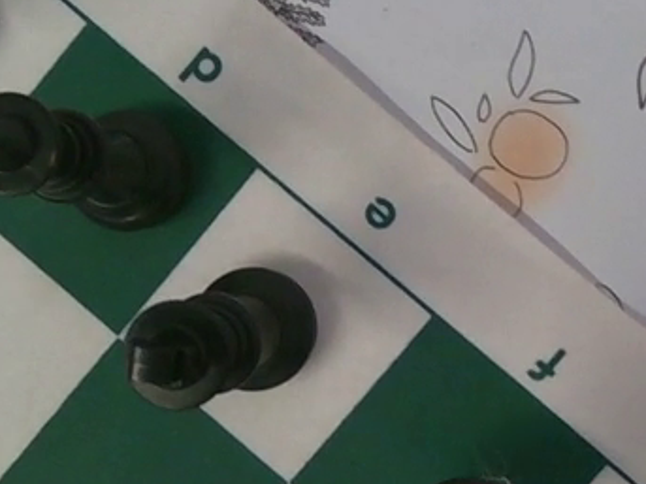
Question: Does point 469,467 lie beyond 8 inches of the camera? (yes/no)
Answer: no

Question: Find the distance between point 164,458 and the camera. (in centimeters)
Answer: 14 centimeters

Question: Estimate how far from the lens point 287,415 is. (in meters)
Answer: 0.13 meters

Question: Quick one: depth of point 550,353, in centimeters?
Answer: 13 centimeters

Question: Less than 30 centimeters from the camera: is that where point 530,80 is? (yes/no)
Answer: yes

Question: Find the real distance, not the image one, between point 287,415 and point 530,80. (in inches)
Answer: 3 inches

